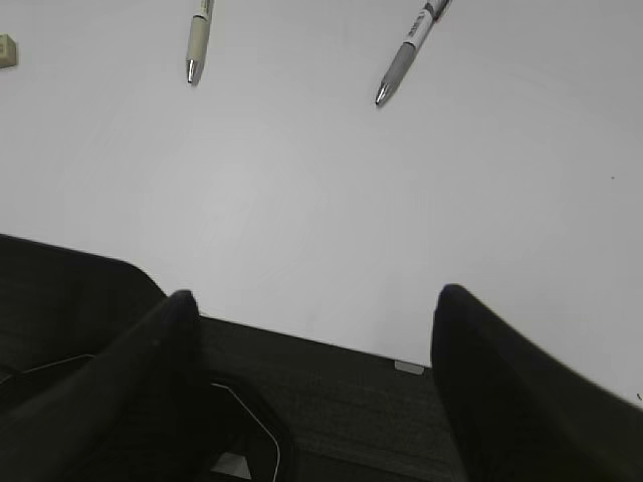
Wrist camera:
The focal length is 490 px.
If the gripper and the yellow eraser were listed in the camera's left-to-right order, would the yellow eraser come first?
yes
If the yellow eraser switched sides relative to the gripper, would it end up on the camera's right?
yes
